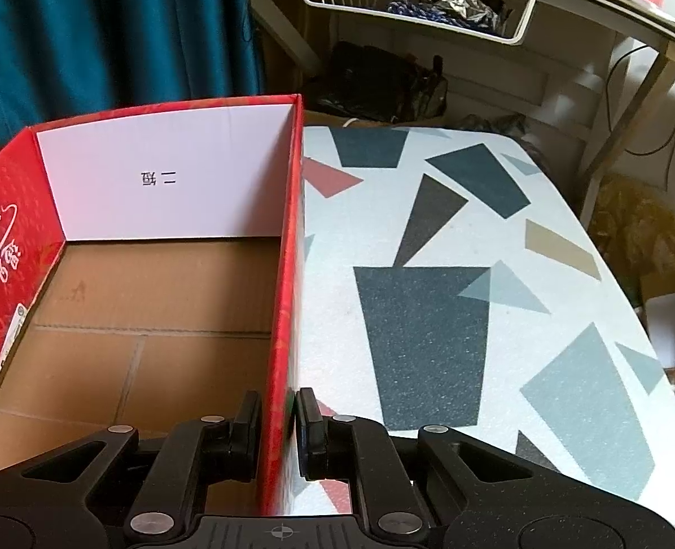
The surface at (x=115, y=396): more than 10cm from the lens or not? yep
From where this photo was taken, how far away is the blue curtain located at (x=93, y=13)? Measure in cm. Roughly is fine. Tell me briefly. 39cm, roughly.
camera to the surface at (x=95, y=399) distance pls
Measure in cm. Roughly is fine. Answer in a sentence. I'd estimate 23cm.
At what distance from the camera does the surface at (x=562, y=440) appear? Measure in cm. Roughly is fine. Answer in a sentence. I'd estimate 24cm.
closer one? the surface at (x=73, y=417) / the surface at (x=396, y=234)
Answer in a sentence. The surface at (x=73, y=417) is the nearer one.
Check if the surface at (x=122, y=406) is closer to camera than the surface at (x=134, y=324). yep
